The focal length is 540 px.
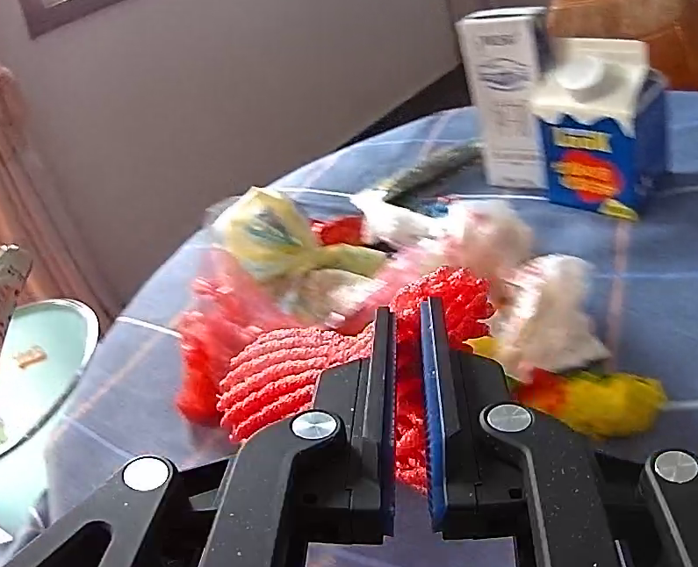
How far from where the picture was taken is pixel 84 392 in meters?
0.316

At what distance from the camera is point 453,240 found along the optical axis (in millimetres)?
258

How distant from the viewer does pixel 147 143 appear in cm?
139.6

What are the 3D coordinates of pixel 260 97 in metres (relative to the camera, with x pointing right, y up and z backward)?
(-0.295, 0.589, -1.663)

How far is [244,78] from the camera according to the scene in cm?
159.7

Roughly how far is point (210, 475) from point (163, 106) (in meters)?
1.513

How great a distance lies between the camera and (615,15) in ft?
3.100

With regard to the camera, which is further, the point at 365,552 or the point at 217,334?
the point at 217,334

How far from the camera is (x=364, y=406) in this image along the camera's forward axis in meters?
0.090

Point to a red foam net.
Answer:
(311, 362)

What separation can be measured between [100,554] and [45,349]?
20.26 inches

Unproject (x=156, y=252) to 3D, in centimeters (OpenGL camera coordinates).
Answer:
(-55.5, 7.4, -149.8)

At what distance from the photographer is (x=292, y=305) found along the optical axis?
0.301 m

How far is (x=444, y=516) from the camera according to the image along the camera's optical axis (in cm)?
7.1

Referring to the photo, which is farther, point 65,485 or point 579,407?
point 65,485

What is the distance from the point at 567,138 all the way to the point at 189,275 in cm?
29.4

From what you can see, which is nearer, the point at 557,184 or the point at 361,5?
the point at 557,184

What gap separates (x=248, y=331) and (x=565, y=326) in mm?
154
